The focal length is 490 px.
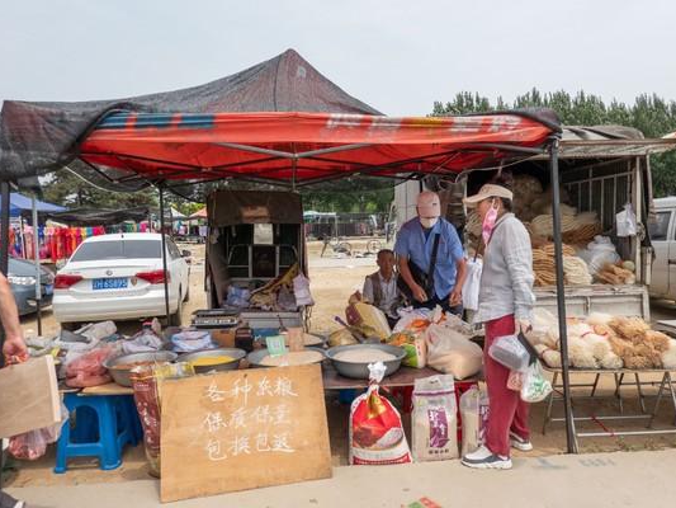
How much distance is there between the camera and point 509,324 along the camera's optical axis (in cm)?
314

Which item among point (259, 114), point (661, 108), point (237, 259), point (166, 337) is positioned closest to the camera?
point (259, 114)

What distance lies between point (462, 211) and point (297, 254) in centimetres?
257

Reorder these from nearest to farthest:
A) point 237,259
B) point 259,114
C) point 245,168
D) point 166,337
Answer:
point 259,114 → point 166,337 → point 245,168 → point 237,259

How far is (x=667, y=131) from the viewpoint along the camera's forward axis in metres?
21.3

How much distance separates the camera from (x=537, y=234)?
688cm

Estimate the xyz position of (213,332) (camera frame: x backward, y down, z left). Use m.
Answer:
(-4.24, 0.67, 1.07)

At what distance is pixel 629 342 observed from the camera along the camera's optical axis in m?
3.61

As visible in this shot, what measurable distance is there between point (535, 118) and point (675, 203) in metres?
5.65

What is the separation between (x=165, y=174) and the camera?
17.3ft

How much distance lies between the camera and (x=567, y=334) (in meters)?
3.76

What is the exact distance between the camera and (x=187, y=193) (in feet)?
20.9

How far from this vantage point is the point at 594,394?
4688mm

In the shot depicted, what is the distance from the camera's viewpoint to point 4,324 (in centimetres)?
253

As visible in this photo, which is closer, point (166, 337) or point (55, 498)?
point (55, 498)

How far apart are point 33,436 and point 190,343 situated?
135 centimetres

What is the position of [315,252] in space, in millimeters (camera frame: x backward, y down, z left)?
(-27367, -107, 1274)

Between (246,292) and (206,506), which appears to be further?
(246,292)

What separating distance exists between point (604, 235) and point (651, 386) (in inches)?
104

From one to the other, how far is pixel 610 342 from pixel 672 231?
5016 mm

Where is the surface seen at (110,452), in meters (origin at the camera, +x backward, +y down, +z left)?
(-3.45, 1.40, 1.60)

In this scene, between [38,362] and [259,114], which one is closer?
[38,362]

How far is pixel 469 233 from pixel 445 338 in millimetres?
3326
